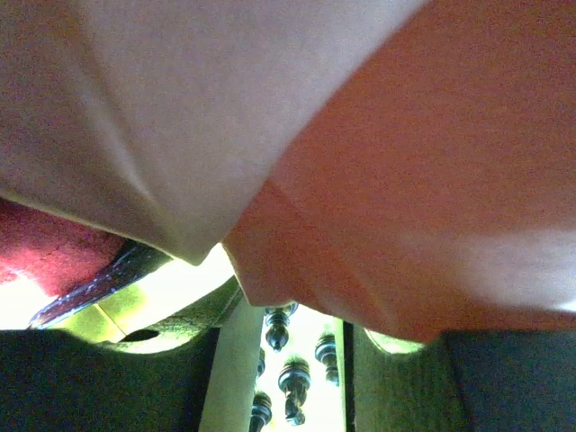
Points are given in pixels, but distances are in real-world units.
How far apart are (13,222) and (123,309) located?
7.7 cm

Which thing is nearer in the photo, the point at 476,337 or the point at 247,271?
the point at 476,337

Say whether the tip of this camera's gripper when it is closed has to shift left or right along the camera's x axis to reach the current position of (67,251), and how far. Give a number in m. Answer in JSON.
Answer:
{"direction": "left", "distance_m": 0.080}

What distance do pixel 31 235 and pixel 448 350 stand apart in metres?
0.136

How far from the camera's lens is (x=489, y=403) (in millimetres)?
29

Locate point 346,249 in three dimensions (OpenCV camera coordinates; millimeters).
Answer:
(13, 8, 88)

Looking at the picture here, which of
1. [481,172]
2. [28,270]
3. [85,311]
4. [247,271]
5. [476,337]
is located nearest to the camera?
[476,337]

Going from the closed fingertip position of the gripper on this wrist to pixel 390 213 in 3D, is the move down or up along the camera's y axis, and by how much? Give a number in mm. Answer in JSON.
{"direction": "up", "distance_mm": 19}

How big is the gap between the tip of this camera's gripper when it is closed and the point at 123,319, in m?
0.097

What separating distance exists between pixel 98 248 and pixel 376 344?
11.3cm

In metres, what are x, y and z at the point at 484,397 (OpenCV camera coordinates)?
(0.016, 0.014, 0.029)

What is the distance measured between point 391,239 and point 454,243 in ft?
0.044

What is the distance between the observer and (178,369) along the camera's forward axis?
5.5cm

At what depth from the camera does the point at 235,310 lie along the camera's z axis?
0.307ft

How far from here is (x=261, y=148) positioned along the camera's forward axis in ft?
0.297

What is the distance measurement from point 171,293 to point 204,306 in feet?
0.321

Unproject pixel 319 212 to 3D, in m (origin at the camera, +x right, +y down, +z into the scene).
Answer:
(0.007, -0.001, 0.089)

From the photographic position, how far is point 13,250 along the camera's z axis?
12.8 cm

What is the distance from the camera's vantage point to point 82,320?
17.4 cm

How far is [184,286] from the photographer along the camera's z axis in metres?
0.183

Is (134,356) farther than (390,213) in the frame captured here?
No

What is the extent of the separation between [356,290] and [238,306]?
1.16 inches

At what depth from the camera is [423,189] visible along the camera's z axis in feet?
0.267

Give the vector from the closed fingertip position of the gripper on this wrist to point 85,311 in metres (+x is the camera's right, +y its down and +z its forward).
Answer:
(-0.093, 0.024, 0.027)

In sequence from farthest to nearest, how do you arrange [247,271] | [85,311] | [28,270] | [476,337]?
[85,311], [28,270], [247,271], [476,337]

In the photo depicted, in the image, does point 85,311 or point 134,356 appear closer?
point 134,356

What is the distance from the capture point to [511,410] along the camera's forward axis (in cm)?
2.9
